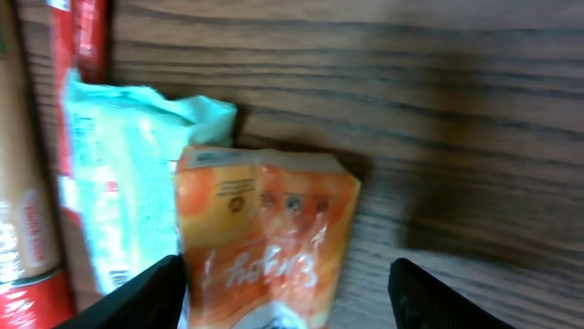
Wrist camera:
### Find the distance between the point at (520,104) and the camera.
[a] 21 mm
[b] 41 mm
[c] 81 mm
[d] 11 mm
c

### Okay, the point at (49,114) versus the point at (516,313): which one's closer to the camera?
[a] the point at (516,313)
[b] the point at (49,114)
a

### So how far away from us is the point at (204,41) in this picture?
[a] 74 mm
[b] 113 mm
[c] 49 mm
b

### please estimate depth for the point at (350,103)
[a] 197 mm
[b] 98 mm
b

### What depth would a depth sensor at the camera report for the point at (379,37)?
[a] 90 mm
[b] 62 mm
a

